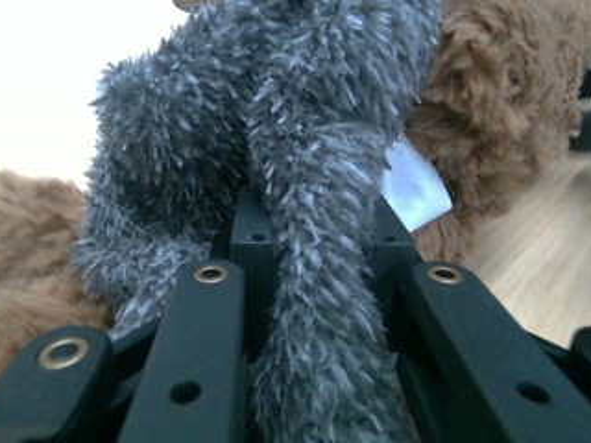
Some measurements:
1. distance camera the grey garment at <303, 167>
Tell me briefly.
The range from the camera to the grey garment at <303, 167> is 8.7 cm.
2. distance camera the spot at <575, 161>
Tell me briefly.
The range from the camera to the spot at <575, 161> is 32.3 cm.
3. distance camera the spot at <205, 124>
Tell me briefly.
The range from the camera to the spot at <205, 124> is 10.2 cm.
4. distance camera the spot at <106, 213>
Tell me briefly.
The range from the camera to the spot at <106, 213> is 10.8 cm.
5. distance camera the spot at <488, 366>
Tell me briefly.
The range from the camera to the spot at <488, 366> is 5.3 cm.
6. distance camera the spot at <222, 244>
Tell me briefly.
The range from the camera to the spot at <222, 244> is 9.4 cm.
